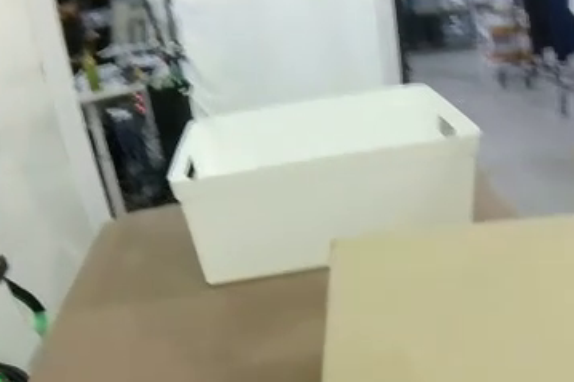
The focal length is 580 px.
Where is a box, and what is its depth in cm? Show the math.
Location: (280, 181)
Edge pixels: (182, 206), (475, 155)
Size in the image = √((475 − 182)² + (206 − 155)²) = 297 px
Physical size ≈ 32.9 cm
Distance = focal length × physical size / size in the image = 580 × 32.9 / 297 = 64.2 cm
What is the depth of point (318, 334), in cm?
57.5
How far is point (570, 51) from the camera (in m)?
3.933
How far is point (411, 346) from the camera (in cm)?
35.2
